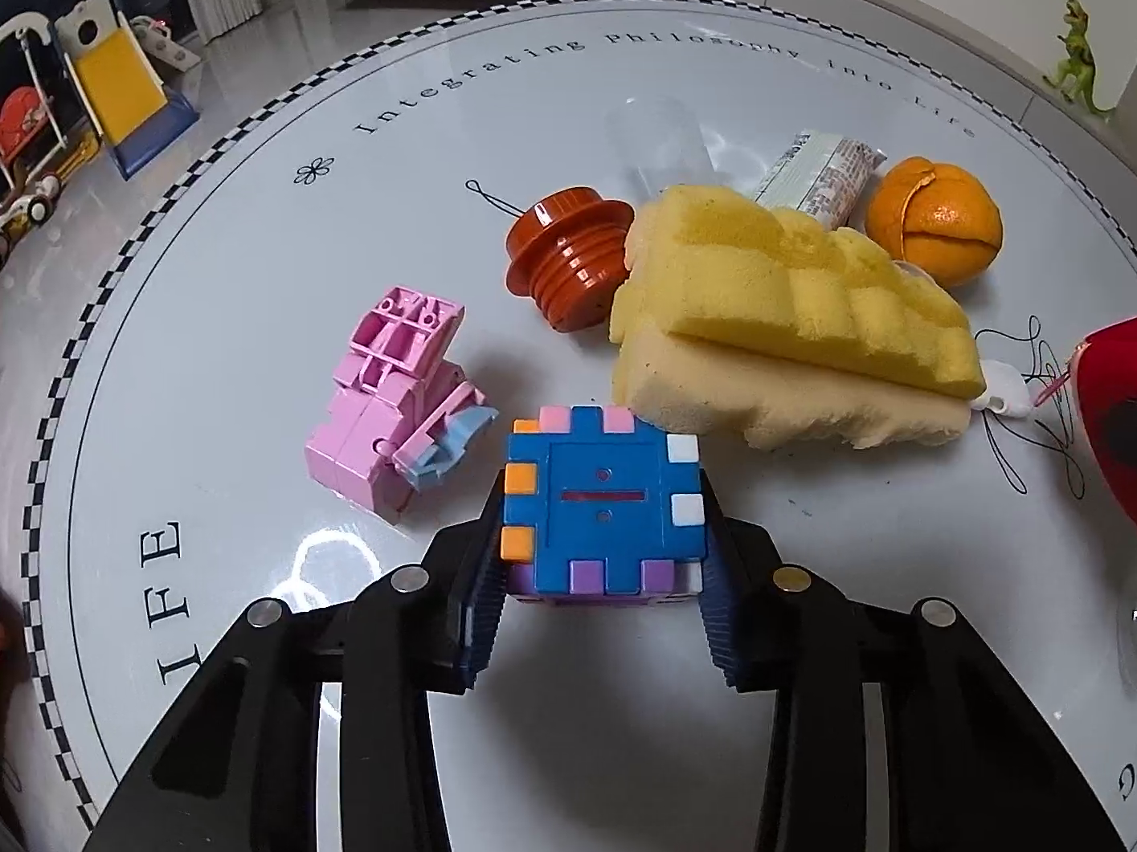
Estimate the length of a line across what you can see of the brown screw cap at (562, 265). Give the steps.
True span ≈ 4.1 cm
Edge pixels: (542, 315), (594, 189)
Apparent span = √((594 − 542)² + (315 − 189)²) = 136 px
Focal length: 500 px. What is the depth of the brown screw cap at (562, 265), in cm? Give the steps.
Distance = focal length × true span ÷ apparent span = 500 × 4.1 ÷ 136 = 15.1 cm
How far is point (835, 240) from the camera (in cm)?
10.3
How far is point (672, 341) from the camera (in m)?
0.095
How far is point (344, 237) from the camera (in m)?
0.184
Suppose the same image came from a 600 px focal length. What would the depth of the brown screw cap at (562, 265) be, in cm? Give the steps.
Distance = focal length × true span ÷ apparent span = 600 × 4.1 ÷ 136 = 18.1 cm
